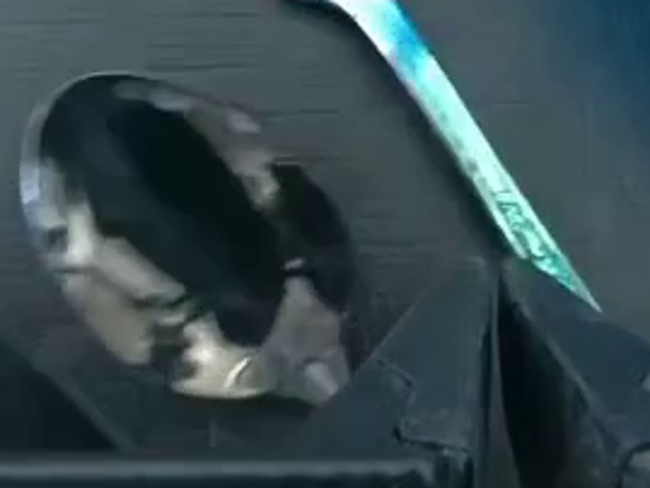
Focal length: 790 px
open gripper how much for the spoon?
5.0 centimeters

